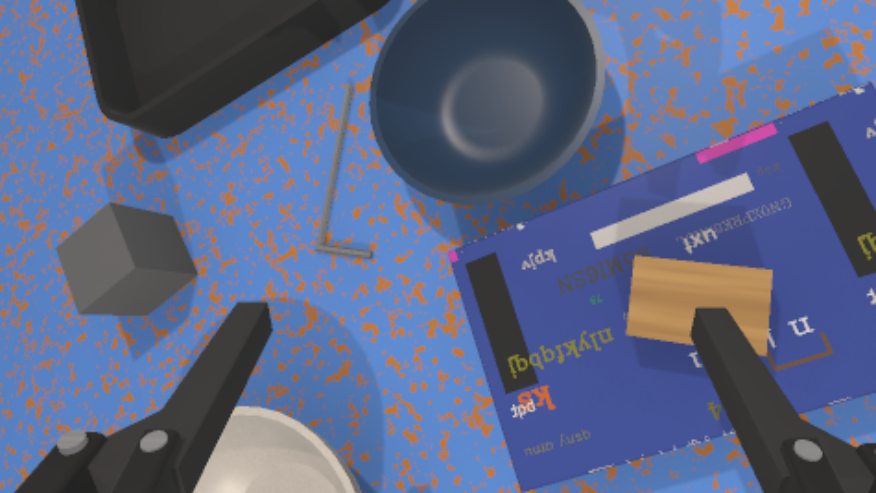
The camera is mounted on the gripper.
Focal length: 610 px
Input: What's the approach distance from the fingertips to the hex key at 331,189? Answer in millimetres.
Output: 115
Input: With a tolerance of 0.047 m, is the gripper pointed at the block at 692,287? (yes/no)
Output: No.
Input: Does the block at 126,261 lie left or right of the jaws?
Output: left
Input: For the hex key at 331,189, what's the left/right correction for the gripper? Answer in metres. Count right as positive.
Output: -0.066
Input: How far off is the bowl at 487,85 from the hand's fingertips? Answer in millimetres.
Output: 122
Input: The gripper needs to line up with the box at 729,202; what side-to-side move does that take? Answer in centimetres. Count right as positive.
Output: 7.8
